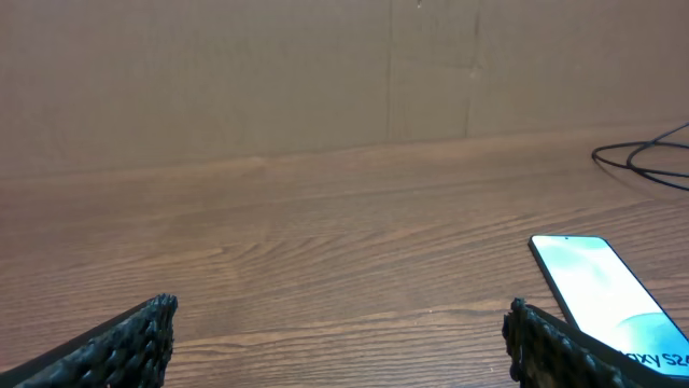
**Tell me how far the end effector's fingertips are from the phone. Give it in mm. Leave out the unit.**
301

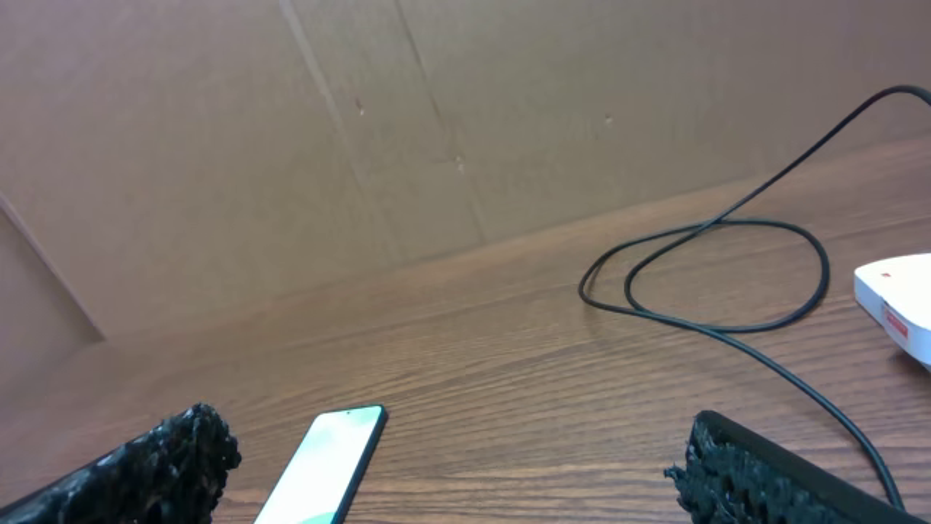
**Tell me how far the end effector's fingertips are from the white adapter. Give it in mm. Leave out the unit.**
345

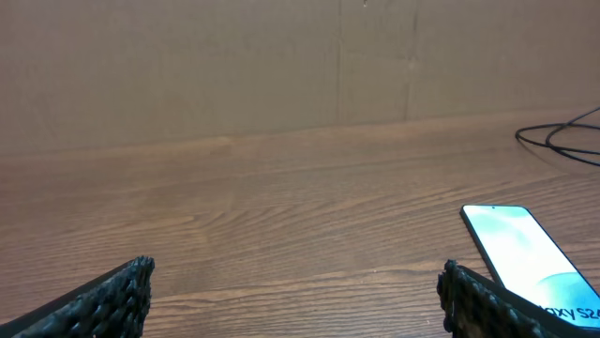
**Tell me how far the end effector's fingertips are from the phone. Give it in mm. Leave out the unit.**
301

